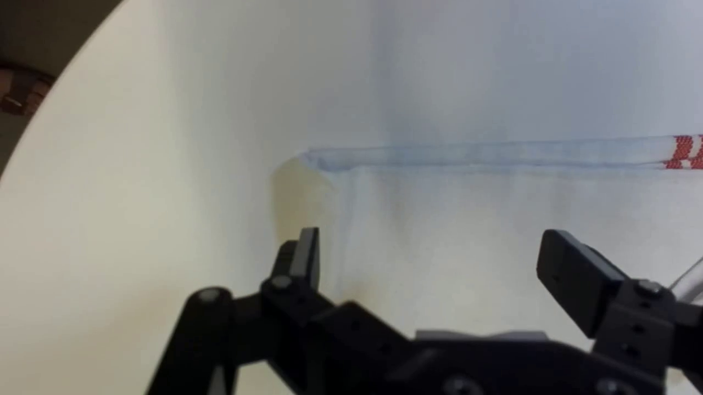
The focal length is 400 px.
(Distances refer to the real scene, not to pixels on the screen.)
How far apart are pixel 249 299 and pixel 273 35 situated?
156 mm

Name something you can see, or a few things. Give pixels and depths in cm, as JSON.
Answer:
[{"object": "towel", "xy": [483, 219], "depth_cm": 24.7}]

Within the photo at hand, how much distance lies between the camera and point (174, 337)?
0.09 meters

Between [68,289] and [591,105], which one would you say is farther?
[68,289]

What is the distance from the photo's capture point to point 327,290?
260 millimetres

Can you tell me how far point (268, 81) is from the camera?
0.739ft

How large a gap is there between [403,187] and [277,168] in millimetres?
76

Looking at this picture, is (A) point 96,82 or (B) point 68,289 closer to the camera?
(A) point 96,82

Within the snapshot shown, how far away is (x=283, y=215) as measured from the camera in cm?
24.6

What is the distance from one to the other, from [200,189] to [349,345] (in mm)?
183

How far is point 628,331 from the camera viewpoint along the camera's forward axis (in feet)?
0.30

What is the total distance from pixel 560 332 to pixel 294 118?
0.23m

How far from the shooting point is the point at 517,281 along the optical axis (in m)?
0.26

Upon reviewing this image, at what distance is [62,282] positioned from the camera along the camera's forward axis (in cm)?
26.3

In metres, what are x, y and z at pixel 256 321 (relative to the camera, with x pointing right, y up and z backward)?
(-0.026, -0.035, -0.111)

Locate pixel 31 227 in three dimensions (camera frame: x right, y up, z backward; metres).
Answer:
(-0.200, -0.019, -0.252)

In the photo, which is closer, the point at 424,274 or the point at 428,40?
the point at 428,40

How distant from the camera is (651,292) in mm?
114
